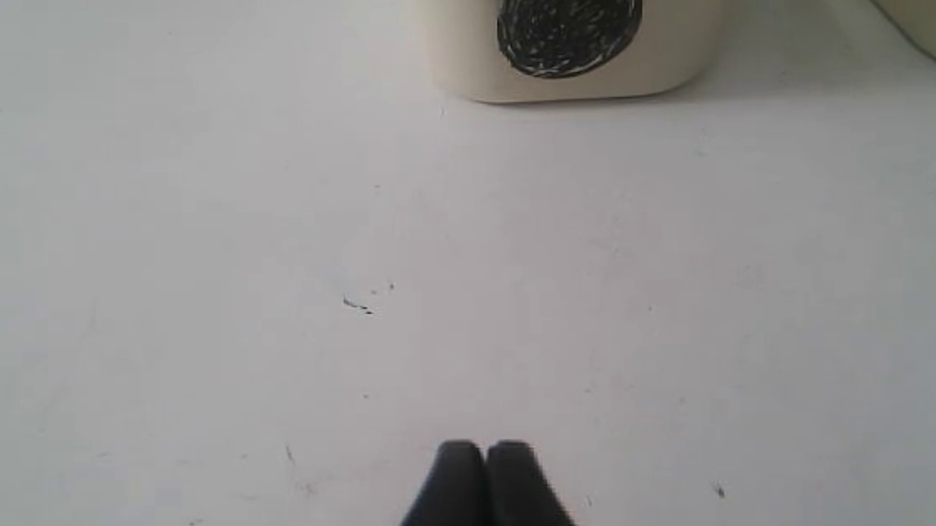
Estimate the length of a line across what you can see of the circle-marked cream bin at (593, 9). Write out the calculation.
Real span: about 15.1 cm
Edges: (417, 10), (724, 10)
Apparent span = 724 - 417 = 307 px
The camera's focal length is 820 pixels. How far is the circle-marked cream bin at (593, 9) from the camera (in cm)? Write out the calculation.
Depth = focal length * real span / apparent span = 820 * 15.1 / 307 = 40.3 cm
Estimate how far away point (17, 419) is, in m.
0.288
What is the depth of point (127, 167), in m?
0.401
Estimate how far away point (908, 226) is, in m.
0.348
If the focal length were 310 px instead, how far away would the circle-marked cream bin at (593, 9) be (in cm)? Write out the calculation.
Depth = focal length * real span / apparent span = 310 * 15.1 / 307 = 15.2 cm
